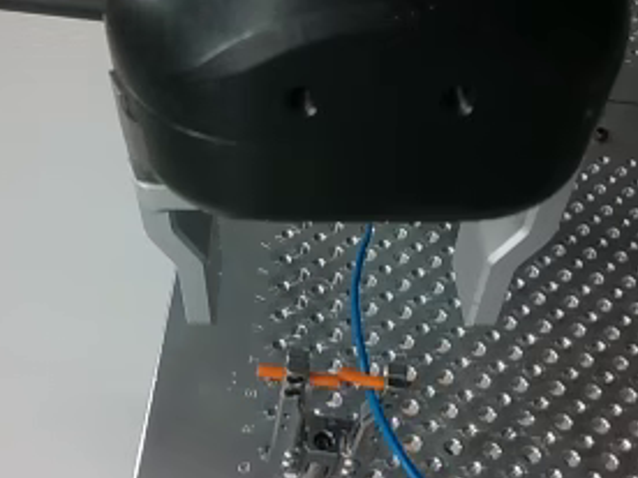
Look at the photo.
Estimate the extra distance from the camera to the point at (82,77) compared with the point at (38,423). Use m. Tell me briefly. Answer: Roughly 0.187 metres.
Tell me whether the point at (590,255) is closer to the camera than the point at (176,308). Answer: No
